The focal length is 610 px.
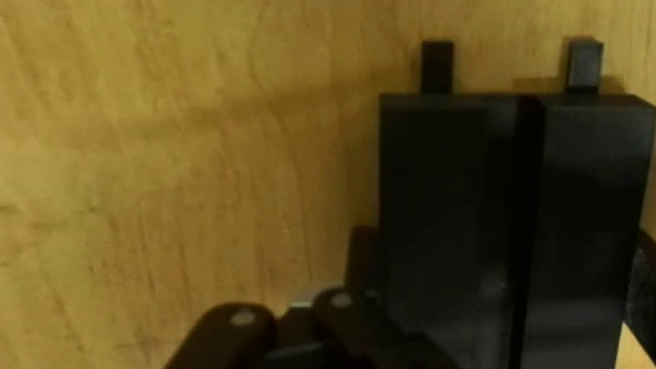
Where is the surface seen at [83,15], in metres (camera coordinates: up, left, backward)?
(0.038, 0.054, -0.142)

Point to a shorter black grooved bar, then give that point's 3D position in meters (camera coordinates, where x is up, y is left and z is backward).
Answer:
(451, 206), at (-0.005, -0.030, -0.144)

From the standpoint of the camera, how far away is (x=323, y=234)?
0.16m

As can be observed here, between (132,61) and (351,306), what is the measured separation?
0.08m

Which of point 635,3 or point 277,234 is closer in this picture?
point 635,3

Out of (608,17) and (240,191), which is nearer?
(608,17)

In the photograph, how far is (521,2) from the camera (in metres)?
0.14

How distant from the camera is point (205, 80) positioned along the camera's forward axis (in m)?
0.15

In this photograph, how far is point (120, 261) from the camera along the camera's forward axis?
0.552 feet

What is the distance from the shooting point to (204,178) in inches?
6.20

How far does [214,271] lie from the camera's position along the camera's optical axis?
169mm

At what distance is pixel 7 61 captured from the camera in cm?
14.7

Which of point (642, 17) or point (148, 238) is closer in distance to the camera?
point (642, 17)

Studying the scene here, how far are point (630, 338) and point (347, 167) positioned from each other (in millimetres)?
103

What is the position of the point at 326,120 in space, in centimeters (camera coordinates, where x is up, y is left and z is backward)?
(1.6, 0.0, -15.0)

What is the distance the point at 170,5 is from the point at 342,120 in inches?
1.85

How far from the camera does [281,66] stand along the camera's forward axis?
14.5 centimetres
